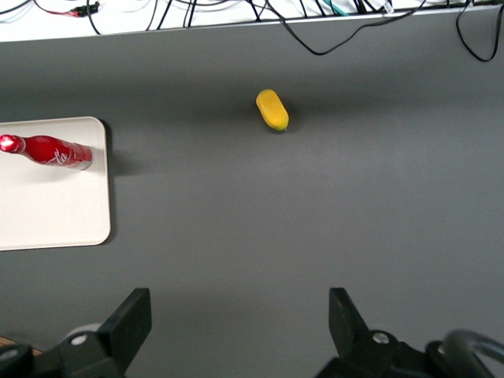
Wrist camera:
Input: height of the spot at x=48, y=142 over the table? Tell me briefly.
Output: It's 4.8 in up.
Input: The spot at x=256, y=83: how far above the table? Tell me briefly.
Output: It's 0.0 in up.
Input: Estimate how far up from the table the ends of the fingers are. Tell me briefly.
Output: The tips are 18.6 in up.
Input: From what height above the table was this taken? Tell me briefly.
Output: The camera is at 24.8 in.
